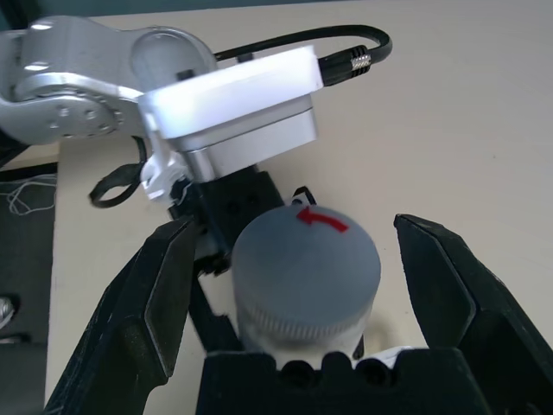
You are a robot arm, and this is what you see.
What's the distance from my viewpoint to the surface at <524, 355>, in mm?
67 millimeters.

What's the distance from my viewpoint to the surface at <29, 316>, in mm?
1038 millimeters.

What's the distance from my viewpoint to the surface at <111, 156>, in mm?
378 millimeters.

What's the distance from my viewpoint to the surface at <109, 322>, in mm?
74 millimeters.

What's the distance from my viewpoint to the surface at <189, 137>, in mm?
115 millimeters.

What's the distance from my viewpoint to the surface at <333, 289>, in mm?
103 millimeters.

